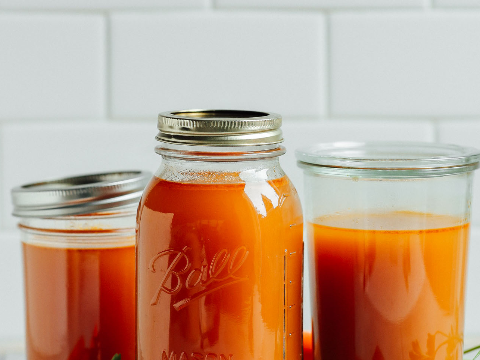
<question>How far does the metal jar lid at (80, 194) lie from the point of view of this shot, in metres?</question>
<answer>Roughly 0.738 m from the viewpoint.</answer>
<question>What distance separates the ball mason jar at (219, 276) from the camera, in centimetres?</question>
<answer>Somewhere near 66.8 cm.</answer>
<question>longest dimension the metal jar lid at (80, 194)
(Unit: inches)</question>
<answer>It measures roughly 3.2 in.</answer>
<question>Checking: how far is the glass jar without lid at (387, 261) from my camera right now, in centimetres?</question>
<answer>It's about 70.4 cm away.</answer>
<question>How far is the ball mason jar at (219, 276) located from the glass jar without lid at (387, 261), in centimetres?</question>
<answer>About 10.3 cm apart.</answer>
